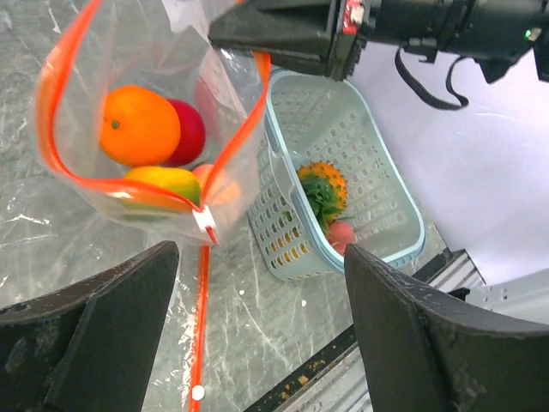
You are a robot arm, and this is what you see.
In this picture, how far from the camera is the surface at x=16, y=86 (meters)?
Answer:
0.446
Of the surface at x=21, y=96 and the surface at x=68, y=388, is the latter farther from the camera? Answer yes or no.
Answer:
No
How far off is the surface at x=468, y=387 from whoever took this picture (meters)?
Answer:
0.063
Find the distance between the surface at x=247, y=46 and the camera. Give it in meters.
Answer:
0.216
